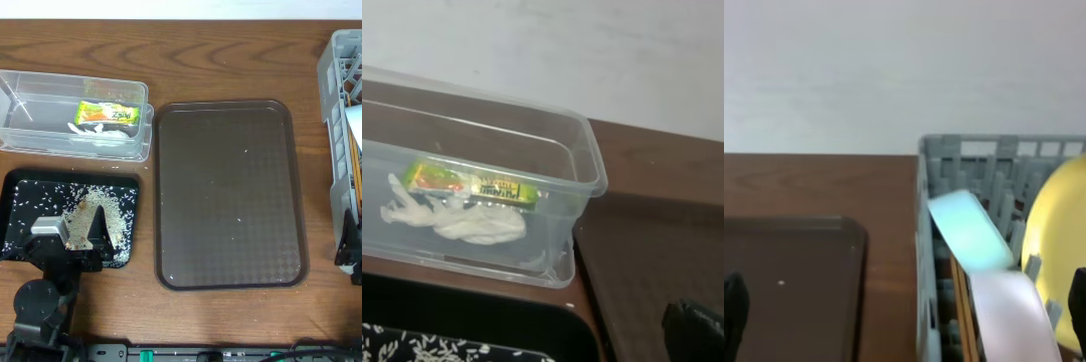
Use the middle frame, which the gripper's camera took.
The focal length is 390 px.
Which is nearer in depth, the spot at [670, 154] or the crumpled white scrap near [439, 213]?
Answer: The crumpled white scrap near [439, 213]
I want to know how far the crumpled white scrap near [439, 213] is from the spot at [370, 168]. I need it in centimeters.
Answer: 6.0 cm
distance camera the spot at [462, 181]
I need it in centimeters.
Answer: 26.3 cm
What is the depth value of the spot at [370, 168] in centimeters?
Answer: 25.3 cm
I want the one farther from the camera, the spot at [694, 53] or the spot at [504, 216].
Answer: The spot at [694, 53]
